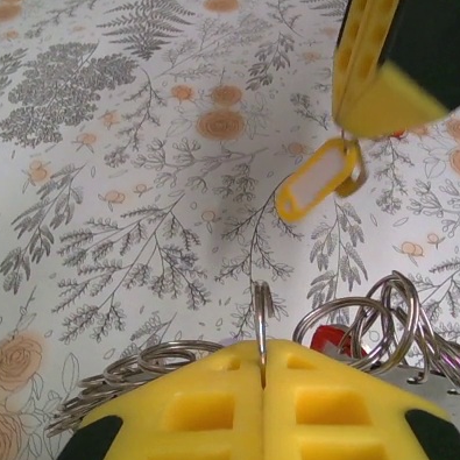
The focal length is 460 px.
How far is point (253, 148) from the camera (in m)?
0.354
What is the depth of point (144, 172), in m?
0.332
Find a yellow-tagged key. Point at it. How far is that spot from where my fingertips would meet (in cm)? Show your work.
Where the fingertips would meet: pixel (263, 362), depth ≈ 9.4 cm
Yellow-tagged key: pixel (328, 171), depth ≈ 20.2 cm
Ahead = object depth - fingertip depth = 20.2 - 9.4 = 10.8 cm
Right of the fingertips ≈ 3.1 cm
Down from the fingertips ≈ -4.5 cm
Distance = √(ahead² + right² + down²) = √(10.8² + 3.1² + (-4.5)²) = 12.1 cm
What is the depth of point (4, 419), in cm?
21.6
